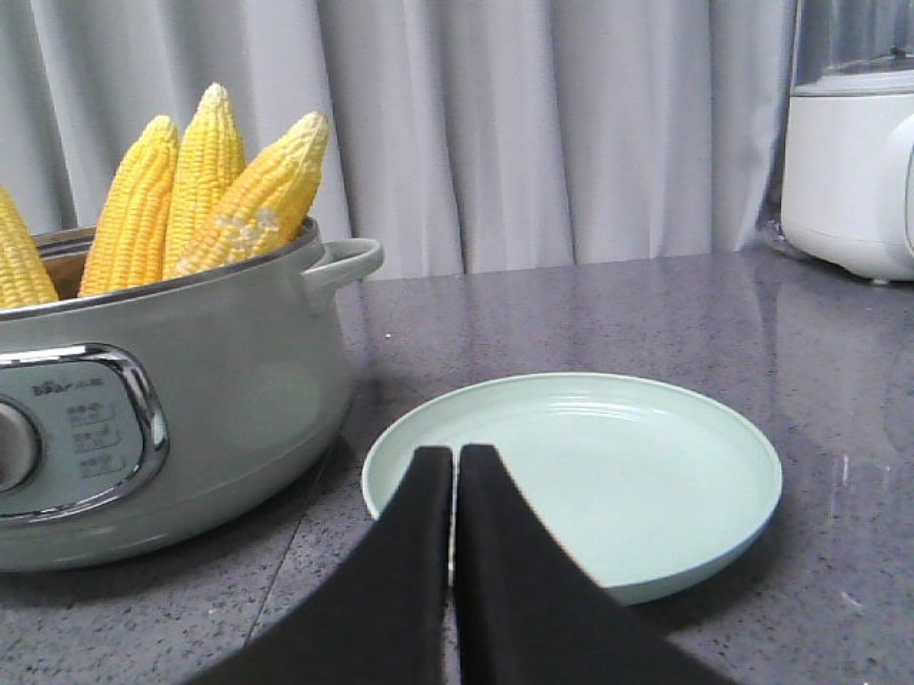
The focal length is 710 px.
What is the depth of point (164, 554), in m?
0.351
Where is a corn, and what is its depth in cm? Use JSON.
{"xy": [257, 193], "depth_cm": 39.6}
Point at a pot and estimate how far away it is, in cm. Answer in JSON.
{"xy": [213, 413], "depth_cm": 32.4}
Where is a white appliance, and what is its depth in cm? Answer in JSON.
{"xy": [857, 157], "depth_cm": 60.9}
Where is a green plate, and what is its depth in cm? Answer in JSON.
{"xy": [616, 457], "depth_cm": 38.1}
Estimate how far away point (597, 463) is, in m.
0.378
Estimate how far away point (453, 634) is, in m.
0.106
